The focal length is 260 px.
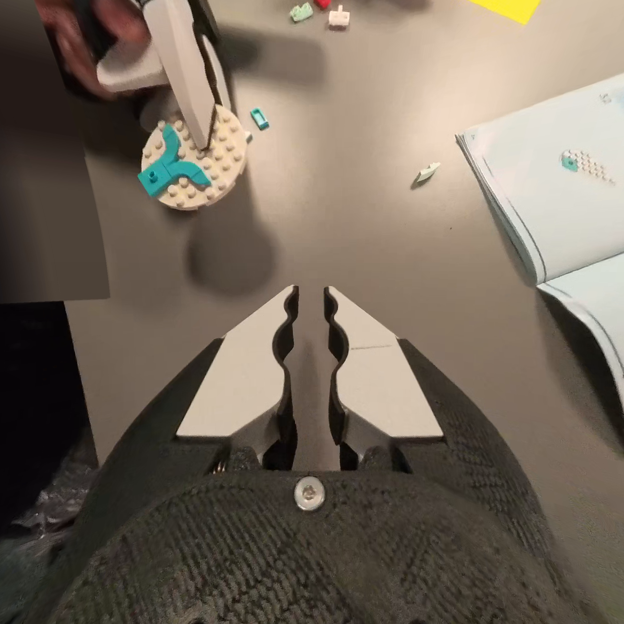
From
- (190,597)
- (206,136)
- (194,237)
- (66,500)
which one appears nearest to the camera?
(190,597)

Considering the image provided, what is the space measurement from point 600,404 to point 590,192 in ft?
0.47

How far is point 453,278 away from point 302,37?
23.3cm

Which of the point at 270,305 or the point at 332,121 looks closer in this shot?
the point at 270,305

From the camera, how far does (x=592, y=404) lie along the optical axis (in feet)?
0.55

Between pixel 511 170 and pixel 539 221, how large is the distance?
44 mm

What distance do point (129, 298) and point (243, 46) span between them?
0.739ft

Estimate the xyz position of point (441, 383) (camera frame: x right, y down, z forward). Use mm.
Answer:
(39, 21, 78)

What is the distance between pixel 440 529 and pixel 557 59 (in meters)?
0.34

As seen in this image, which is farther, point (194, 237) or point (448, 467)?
point (194, 237)

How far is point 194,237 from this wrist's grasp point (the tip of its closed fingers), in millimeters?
103

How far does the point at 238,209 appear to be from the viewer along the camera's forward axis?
19.5 centimetres

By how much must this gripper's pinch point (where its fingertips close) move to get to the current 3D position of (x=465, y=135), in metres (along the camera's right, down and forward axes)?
(0.116, -0.120, 0.045)

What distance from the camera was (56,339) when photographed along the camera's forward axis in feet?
0.71

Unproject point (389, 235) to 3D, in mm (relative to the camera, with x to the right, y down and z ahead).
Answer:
(56, -55, 189)

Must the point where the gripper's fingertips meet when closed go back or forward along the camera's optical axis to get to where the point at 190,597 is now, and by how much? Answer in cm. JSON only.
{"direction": "back", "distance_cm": 11.5}

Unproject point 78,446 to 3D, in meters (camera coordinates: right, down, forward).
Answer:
(-0.232, 0.133, 0.260)

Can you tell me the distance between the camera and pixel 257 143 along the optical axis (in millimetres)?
203

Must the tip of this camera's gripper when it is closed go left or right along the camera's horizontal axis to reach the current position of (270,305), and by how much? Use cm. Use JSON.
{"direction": "left", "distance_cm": 1.8}

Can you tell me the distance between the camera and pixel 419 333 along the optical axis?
0.18 metres

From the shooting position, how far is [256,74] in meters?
0.21

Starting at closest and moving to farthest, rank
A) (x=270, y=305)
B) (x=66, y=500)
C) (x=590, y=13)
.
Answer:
(x=270, y=305) < (x=590, y=13) < (x=66, y=500)

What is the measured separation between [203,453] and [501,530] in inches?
2.41

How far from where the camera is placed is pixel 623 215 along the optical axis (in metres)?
0.18

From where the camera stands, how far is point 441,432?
0.07 meters

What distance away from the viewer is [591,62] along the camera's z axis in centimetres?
20.6

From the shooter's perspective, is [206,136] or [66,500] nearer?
[206,136]
